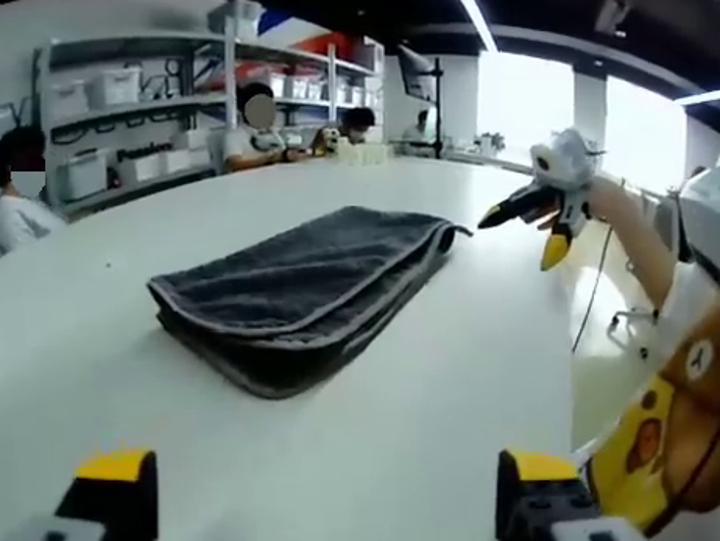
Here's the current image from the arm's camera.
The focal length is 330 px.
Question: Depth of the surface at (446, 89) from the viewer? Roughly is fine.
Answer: Around 519cm.

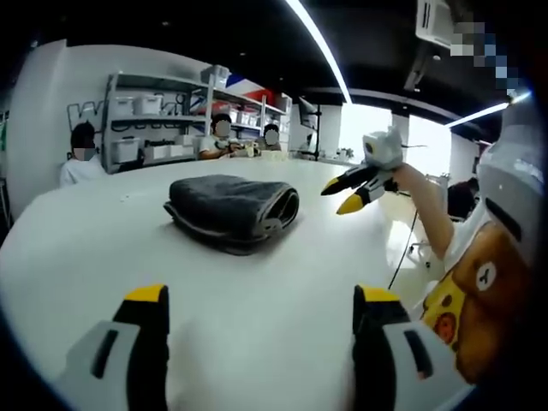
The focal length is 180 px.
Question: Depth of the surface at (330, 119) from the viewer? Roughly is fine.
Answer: Around 530cm.

